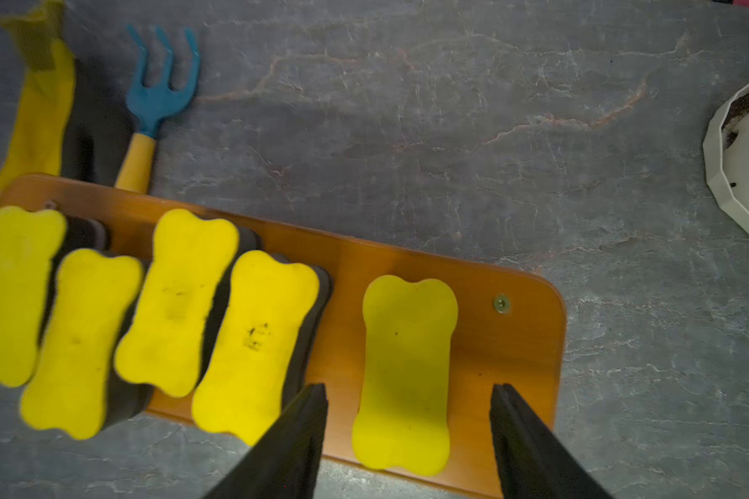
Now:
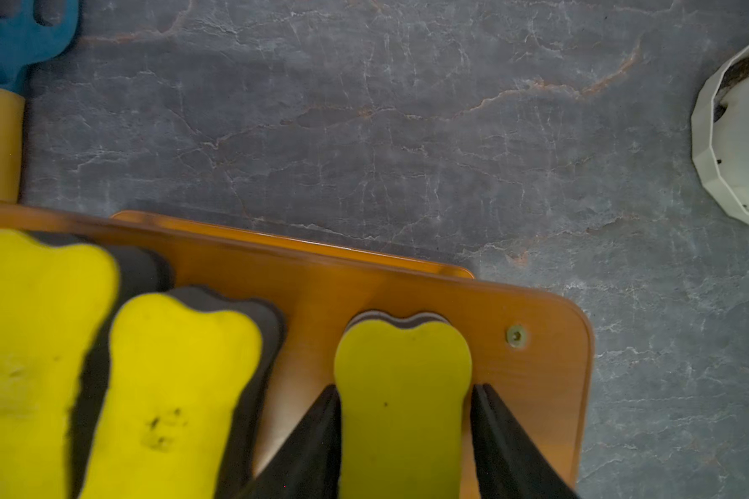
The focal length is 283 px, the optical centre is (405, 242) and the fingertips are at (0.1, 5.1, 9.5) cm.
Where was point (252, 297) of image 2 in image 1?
[311, 263]
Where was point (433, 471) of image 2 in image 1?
[429, 386]
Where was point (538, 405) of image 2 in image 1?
[519, 360]
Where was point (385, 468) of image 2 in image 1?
[394, 375]
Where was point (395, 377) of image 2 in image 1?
[403, 313]
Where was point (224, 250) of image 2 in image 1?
[296, 232]
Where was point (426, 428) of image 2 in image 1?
[423, 350]
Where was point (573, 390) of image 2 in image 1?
[550, 351]
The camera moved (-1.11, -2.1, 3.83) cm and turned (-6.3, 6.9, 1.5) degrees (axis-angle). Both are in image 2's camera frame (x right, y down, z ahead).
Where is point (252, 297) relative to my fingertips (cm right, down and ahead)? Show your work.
In image 1: (311, 263)
Lens distortion: small
Corrected for the turn = (311, 263) rotated by (6.3, -6.9, -1.5) degrees = (272, 235)
Shift in y = 235 - 297 = -62 px
Pixels from centre = 235 - 242 = -7 px
Depth = (focal length * move down - pixels from centre * move ahead) / shift = (283 * (-2.1) - (-7) * 3.83) / (-62) = (-594.3 - (-26.81)) / (-62) = -567.49 / (-62) = 9.2 cm
Right of the camera = (x - centre x) * depth / focal length = (252 - 405) * 9.2 / 283 = -5.0 cm
Down from the camera = (y - centre y) * depth / focal length = (297 - 242) * 9.2 / 283 = 1.8 cm
From the fingertips = (right, down, depth) - fingertips = (-5.0, 1.8, 9.2) - (0.1, 5.1, 9.5) = (-5.1, -3.3, -0.3) cm
Between the fingers? no
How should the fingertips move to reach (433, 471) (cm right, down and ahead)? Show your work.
In image 1: (429, 386)
Lens distortion: small
Corrected for the turn = (429, 386) rotated by (6.3, -6.9, -1.5) degrees = (398, 348)
Shift in y = 348 - 471 = -123 px
Pixels from centre = 348 - 242 = 106 px
Depth = (focal length * move down - pixels from centre * move ahead) / shift = (283 * (-2.1) - 106 * 3.83) / (-123) = (-594.3 - 405.98) / (-123) = -1000.28 / (-123) = 8.1 cm
Right of the camera ~ 0.8 cm
Down from the camera ~ 6.2 cm
From the fingertips = (right, down, depth) - fingertips = (0.8, 6.2, 8.1) - (0.1, 5.1, 9.5) = (0.7, 1.1, -1.4) cm
Between the fingers? yes
